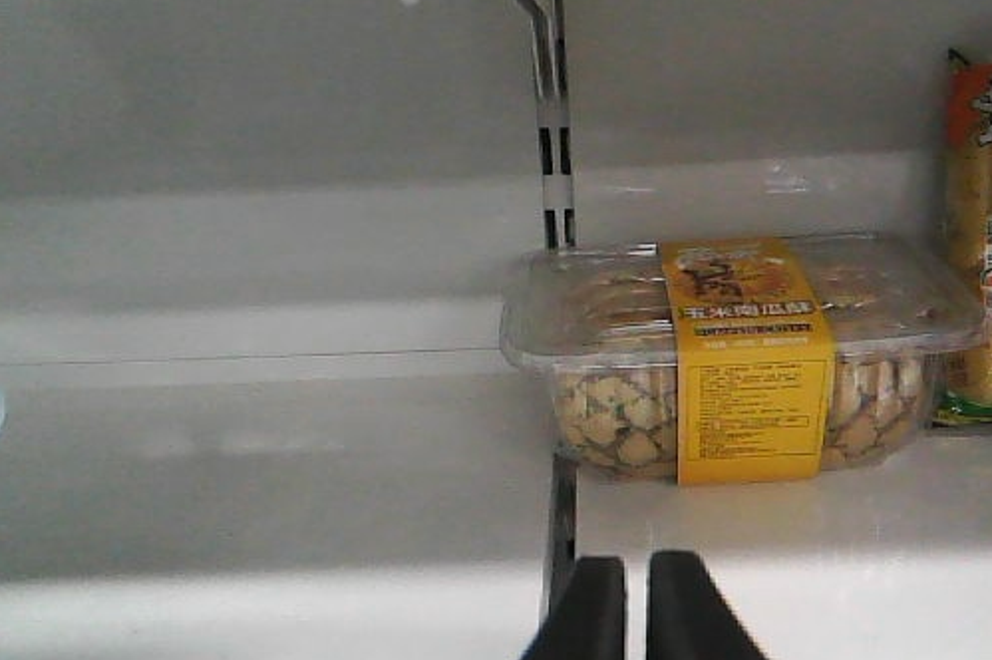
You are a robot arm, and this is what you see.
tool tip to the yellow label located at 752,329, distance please 0.356 m.
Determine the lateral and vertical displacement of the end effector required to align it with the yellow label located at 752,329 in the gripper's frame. Right: 0.062 m, down: 0.074 m.
